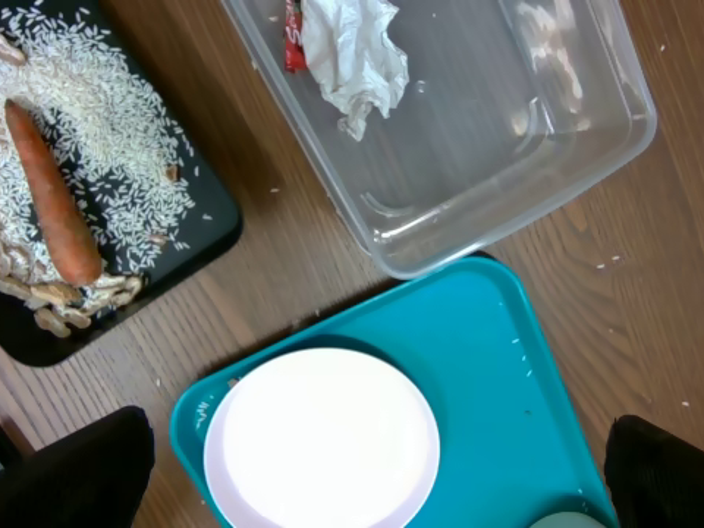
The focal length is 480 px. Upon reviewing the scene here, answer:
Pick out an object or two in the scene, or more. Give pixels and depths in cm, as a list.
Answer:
- carrot (50,191): 33.0 cm
- black tray (175,220): 35.6 cm

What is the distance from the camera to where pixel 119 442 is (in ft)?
0.284

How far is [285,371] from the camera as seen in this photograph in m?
0.376

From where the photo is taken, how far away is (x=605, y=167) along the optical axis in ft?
0.873

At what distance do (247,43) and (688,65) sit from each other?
34.3cm

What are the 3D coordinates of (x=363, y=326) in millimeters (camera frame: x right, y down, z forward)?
(9, 50, 382)

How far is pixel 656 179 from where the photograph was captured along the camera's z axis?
378 mm

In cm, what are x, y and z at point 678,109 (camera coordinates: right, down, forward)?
(26.5, -12.6, 36.8)

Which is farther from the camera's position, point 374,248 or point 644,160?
point 644,160

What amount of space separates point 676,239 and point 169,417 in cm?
44.7

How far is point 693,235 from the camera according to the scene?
0.389 metres

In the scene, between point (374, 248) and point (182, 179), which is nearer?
point (374, 248)

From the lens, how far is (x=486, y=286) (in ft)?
1.254

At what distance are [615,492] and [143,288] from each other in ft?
1.129

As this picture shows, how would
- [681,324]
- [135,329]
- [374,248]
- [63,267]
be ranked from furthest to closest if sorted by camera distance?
[681,324] > [135,329] > [63,267] > [374,248]

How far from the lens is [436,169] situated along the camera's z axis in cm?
36.3

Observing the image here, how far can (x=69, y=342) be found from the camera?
358mm

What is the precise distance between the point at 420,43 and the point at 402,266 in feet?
0.583
